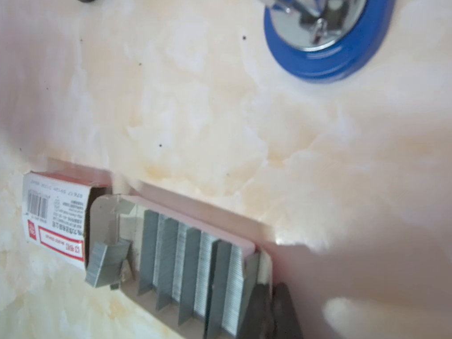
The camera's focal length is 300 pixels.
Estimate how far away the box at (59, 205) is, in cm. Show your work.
Physical span ≈ 4.0 cm
Edge pixels: (46, 248), (69, 176)
Span in the image = √((69 - 46)² + (248 - 176)²) = 76 px
Depth = focal length × physical span / span in the image = 300 × 4.0 / 76 = 15.8 cm
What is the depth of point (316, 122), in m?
0.091
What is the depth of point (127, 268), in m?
0.135
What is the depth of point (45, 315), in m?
0.192
